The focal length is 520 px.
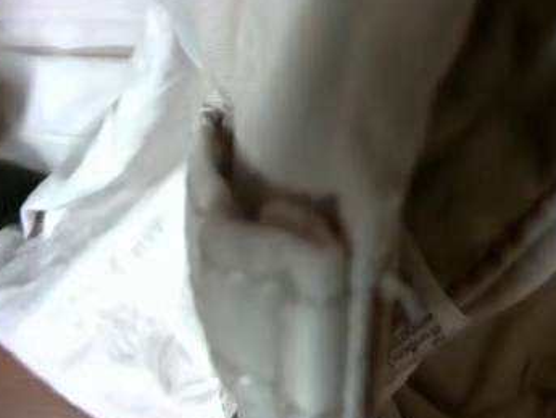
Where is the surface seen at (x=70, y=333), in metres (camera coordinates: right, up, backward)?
(-0.120, -0.072, -0.310)

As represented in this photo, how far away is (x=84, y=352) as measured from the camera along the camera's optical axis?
0.31 m

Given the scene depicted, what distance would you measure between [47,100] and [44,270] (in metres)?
0.10

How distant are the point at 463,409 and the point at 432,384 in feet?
0.06

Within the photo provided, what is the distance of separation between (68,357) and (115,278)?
6.5cm

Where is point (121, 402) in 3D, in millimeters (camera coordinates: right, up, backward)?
(-92, -114, -315)

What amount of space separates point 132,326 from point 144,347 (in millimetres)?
13

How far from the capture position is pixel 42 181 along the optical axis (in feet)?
1.04

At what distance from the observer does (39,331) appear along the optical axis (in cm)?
31.8

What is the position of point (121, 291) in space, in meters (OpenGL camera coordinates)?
(-0.085, -0.045, -0.292)

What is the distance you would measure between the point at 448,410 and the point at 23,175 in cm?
27.7

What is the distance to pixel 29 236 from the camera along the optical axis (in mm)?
321

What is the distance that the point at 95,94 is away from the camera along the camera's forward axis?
31.2 cm

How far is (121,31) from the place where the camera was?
0.30 m

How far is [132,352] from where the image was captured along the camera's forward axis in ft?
0.97

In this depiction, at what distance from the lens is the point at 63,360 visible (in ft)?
1.05

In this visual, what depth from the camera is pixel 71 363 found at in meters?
0.32
